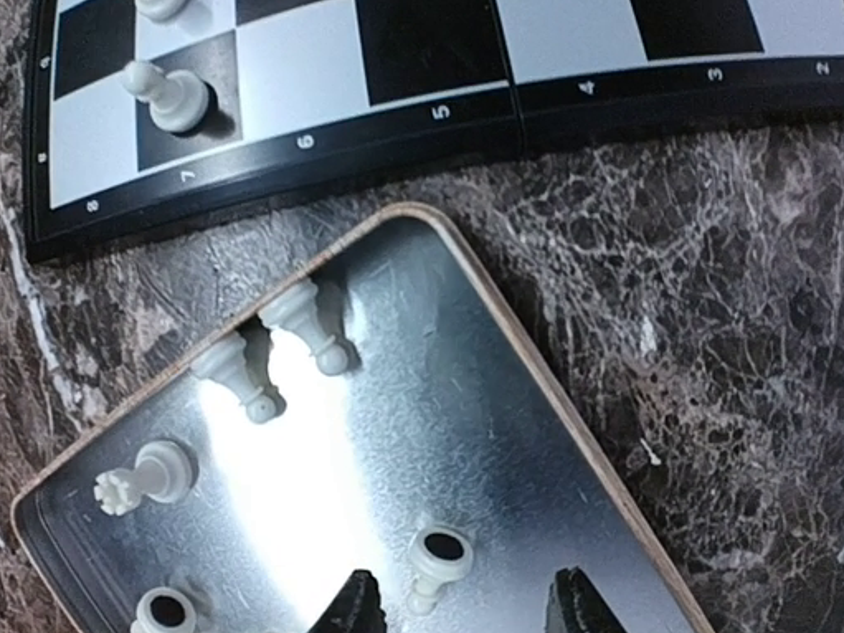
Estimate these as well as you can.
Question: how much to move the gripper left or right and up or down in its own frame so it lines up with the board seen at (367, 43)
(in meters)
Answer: It's 0.023m left and 0.091m up.

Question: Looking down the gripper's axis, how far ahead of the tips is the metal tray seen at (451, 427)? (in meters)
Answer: Looks like 0.048m.

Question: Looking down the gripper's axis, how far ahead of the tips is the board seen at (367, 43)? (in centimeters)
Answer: 7.4cm or so.

